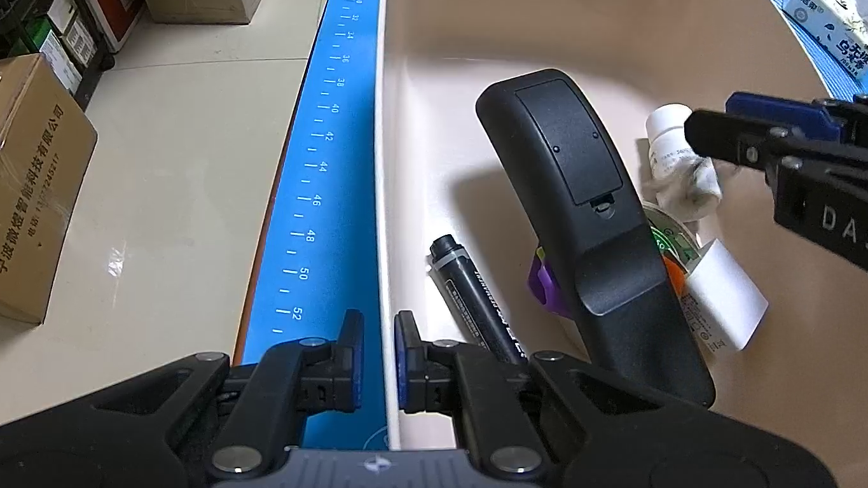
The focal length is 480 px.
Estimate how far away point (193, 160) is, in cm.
79.2
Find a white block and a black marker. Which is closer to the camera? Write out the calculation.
White block: at (728, 301), depth ≈ 17.0 cm
Black marker: at (474, 295), depth ≈ 20.5 cm
Compare the depths: 17.0 < 20.5
Answer: white block
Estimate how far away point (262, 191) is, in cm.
77.0
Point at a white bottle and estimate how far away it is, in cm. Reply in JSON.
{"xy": [677, 155], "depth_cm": 22.3}
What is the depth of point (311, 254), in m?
0.226
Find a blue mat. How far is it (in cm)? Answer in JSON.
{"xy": [340, 79], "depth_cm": 27.5}
